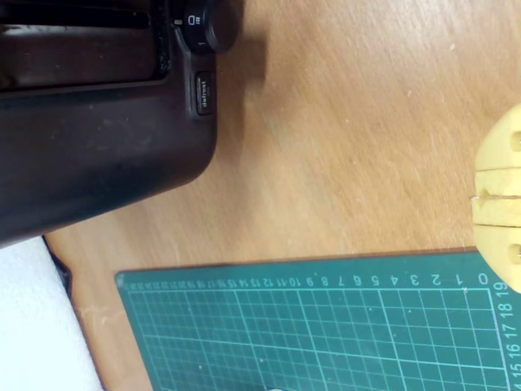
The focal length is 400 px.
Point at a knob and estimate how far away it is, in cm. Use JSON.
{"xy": [211, 25], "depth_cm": 24.2}
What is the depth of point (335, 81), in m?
0.272
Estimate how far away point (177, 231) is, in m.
0.410
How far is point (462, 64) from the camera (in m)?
0.227
